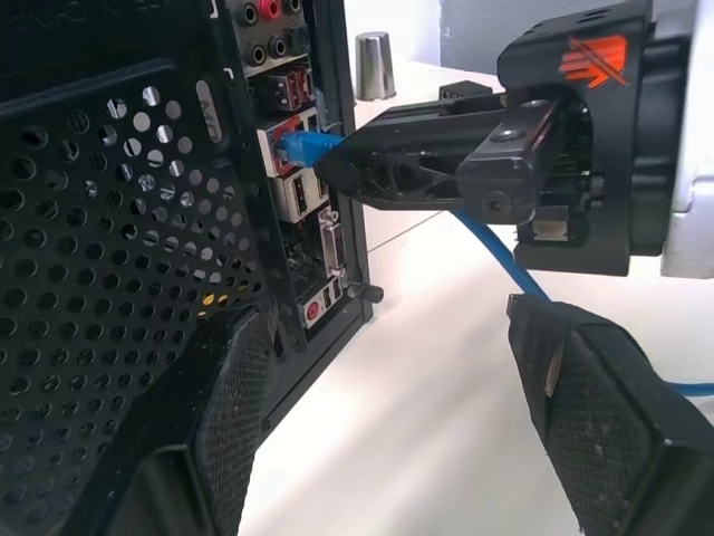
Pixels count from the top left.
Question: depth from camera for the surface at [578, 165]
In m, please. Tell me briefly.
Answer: Looks like 0.101 m.

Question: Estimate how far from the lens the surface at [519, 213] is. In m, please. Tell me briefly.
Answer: 0.075 m from the camera.

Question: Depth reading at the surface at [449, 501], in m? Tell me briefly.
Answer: Estimated at 0.174 m.

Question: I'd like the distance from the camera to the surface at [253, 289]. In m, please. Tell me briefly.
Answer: Somewhere near 0.171 m.

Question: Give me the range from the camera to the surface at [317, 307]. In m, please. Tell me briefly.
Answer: Maybe 0.209 m.

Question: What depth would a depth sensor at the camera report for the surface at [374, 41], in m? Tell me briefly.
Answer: It's 0.527 m away.

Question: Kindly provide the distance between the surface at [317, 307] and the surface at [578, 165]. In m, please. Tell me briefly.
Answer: The distance is about 0.136 m.

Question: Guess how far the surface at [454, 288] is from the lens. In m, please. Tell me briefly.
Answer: 0.270 m.

